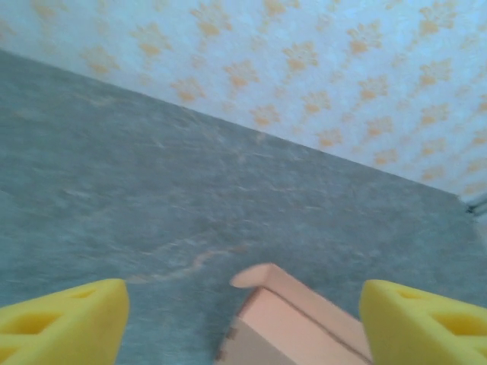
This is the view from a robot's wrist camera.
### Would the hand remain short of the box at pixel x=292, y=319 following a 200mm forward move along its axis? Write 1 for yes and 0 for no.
0

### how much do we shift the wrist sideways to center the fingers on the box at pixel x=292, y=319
I need to move sideways to line up with the box at pixel x=292, y=319, and the move is 43mm to the right.

